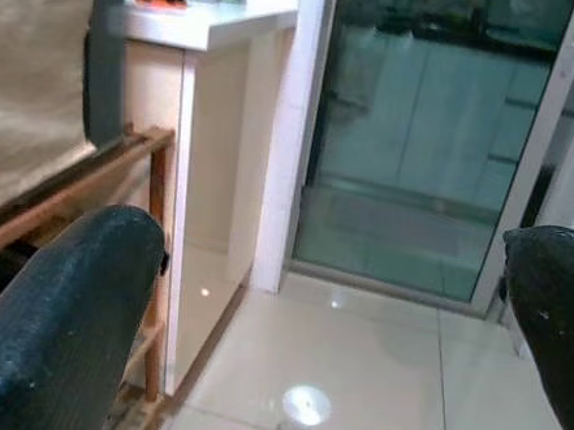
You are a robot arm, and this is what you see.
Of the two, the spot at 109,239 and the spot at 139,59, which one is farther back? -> spot at 139,59
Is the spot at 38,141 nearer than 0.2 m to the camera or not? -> No.
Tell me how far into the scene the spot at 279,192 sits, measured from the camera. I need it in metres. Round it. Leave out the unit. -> 1.30
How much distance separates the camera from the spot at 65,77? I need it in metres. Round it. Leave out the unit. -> 0.54
